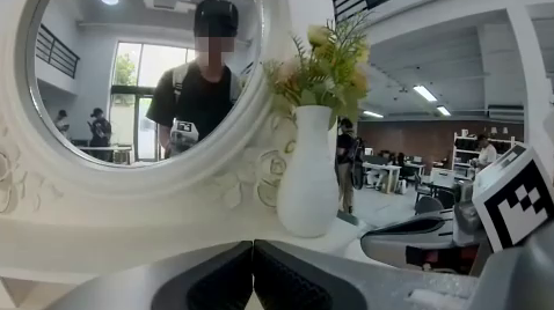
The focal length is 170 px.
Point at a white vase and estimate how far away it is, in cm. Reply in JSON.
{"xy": [307, 190], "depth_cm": 24.2}
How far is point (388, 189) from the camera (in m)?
4.04
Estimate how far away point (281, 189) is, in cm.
26.9
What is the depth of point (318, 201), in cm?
23.5
